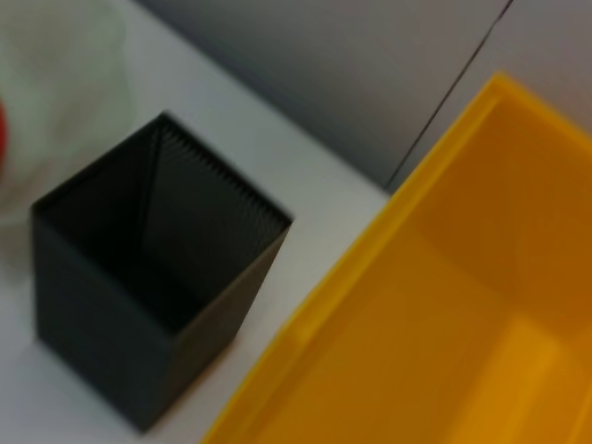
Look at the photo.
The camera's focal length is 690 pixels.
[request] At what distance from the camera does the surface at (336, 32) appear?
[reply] 0.442 m.
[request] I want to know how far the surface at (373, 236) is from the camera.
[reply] 0.296 m.
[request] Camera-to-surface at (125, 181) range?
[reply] 0.293 m.
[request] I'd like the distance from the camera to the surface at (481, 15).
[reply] 0.387 m.
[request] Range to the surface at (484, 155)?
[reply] 0.391 m.
